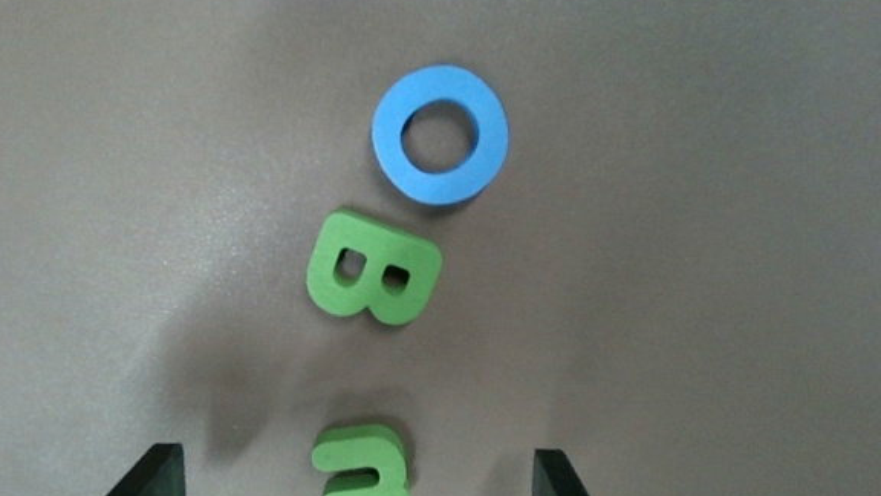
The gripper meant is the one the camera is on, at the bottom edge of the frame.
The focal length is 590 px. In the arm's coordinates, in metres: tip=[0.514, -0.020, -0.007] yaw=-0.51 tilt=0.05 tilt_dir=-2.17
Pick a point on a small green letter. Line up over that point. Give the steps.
Small green letter: pixel (361, 470)
Spot straight below the gripper: (359, 477)
Gap right in the picture ≈ 0.000 m
Gap up in the picture ≈ 0.001 m
Picture right, in the arm's axes = (cos(yaw), sin(yaw)) = (cos(-0.51), sin(-0.51)) = (0.873, -0.488)
Picture up, in the arm's axes = (-sin(yaw), cos(yaw)) = (0.488, 0.873)
Move = gap right × picture right + gap up × picture up = 0.000 × (0.873, -0.488) + 0.001 × (0.488, 0.873) = (0.000, 0.001) m
Goal = tip + move = (0.514, -0.020) + (0.000, 0.001) = (0.514, -0.019) m
Length of the move = √(0.000² + 0.001²) = 0.001 m
Lined up before the move (within 0.02 m)? 0.001 < 0.02, so yes
